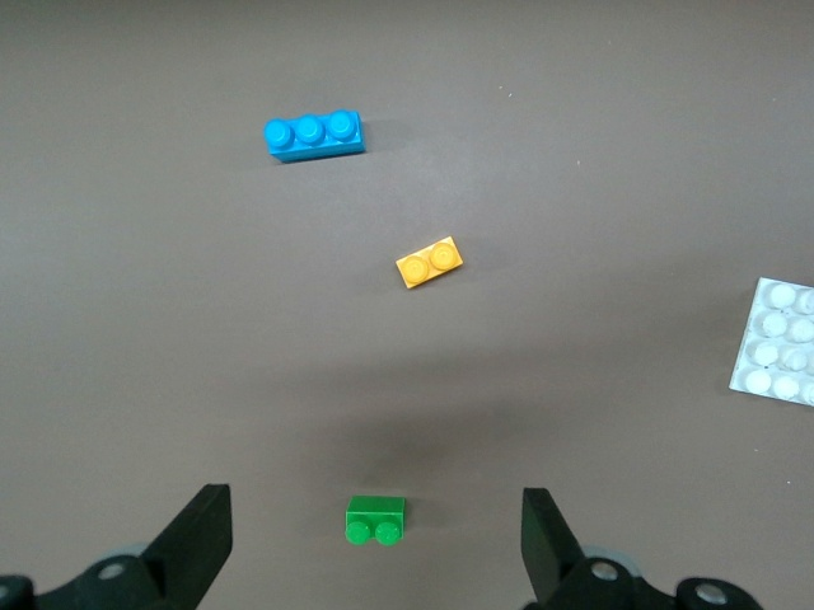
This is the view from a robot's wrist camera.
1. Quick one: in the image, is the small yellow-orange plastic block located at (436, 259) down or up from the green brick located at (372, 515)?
Up
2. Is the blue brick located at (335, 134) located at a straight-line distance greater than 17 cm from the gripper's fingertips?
Yes
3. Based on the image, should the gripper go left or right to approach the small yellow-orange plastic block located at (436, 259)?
Right
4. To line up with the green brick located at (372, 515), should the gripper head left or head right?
Left
